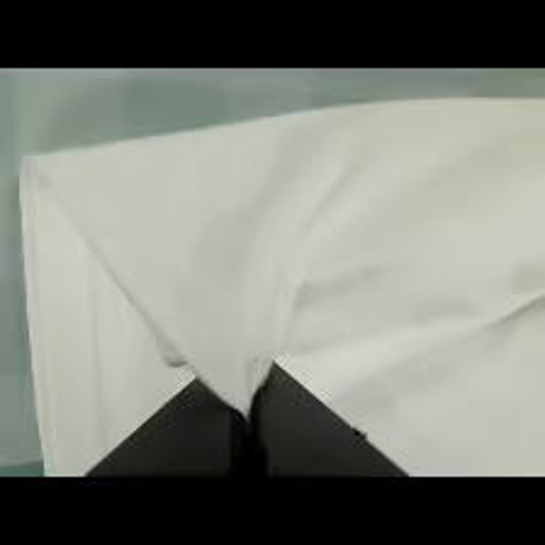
Q: Judging from the image, how far is the spot at pixel (x=354, y=96) from the spot at pixel (x=25, y=137), in meters?
A: 0.139
Q: Where along the depth axis is the spot at pixel (x=83, y=405), counting from the camera, in meters?
A: 0.241
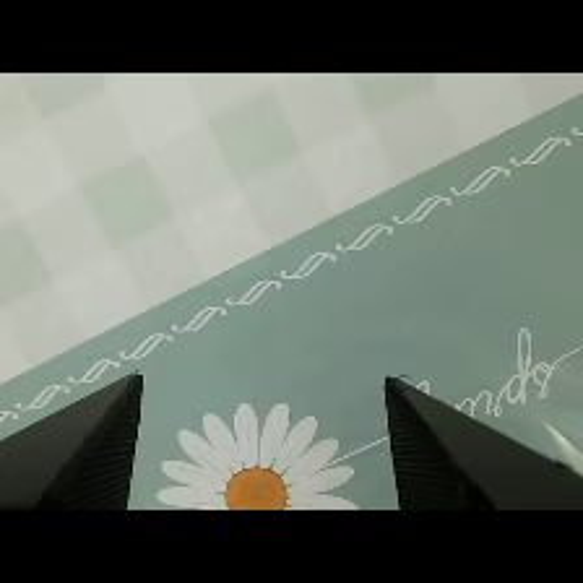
Q: Judging from the image, how far is the spot at pixel (x=448, y=373) from the spot at pixel (x=407, y=214), in meters?
A: 0.096
Q: Where along the depth axis is the spot at pixel (x=89, y=342), counting from the camera, in meters?
A: 0.361
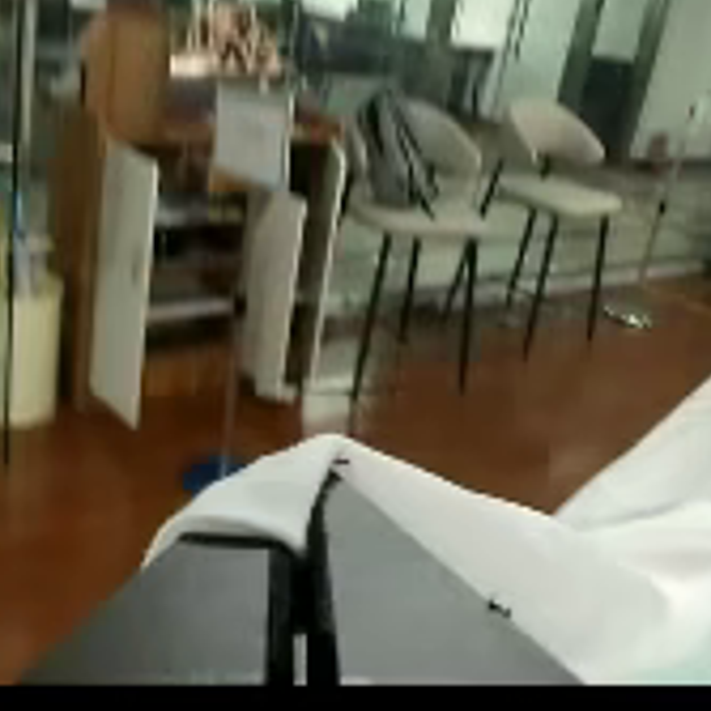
Q: Judging from the image, how far is the spot at pixel (x=189, y=163) from the spot at pixel (x=457, y=83), in meters?
A: 1.352
Q: Where along the depth axis is the spot at pixel (x=419, y=74), counting from the camera, in meters?
A: 3.967
